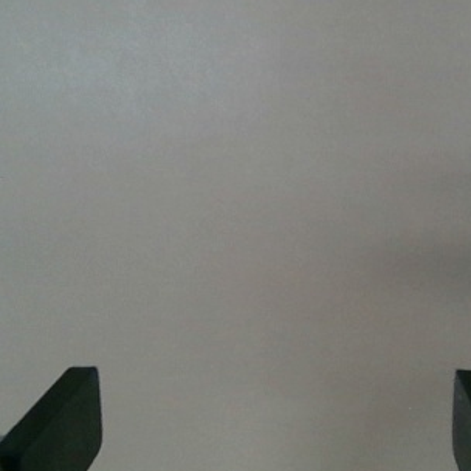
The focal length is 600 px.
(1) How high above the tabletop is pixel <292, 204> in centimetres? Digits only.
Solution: 0
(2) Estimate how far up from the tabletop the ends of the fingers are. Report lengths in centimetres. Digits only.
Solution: 45
